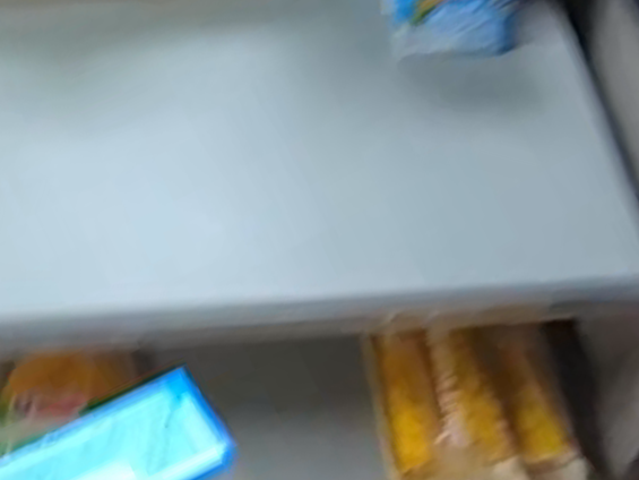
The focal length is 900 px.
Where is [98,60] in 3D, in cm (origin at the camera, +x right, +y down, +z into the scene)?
(-16.6, -13.3, 66.5)

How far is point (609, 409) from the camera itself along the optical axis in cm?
62.2

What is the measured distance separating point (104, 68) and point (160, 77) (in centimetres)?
4.3

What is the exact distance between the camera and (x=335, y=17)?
0.624 m

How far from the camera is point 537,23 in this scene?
58.8 cm

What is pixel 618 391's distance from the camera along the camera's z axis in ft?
2.024

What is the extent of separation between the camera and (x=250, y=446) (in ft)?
1.926

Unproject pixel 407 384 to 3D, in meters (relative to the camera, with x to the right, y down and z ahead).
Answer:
(0.055, 0.095, 0.597)

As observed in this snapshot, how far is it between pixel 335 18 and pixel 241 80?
79 mm

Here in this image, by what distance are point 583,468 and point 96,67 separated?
0.434 m

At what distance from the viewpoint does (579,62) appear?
566mm

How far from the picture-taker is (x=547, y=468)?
1.880ft

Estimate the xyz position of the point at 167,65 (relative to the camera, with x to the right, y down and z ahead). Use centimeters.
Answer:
(-11.4, -12.7, 66.2)

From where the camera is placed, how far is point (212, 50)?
2.141ft

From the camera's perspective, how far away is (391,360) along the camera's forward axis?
614 mm
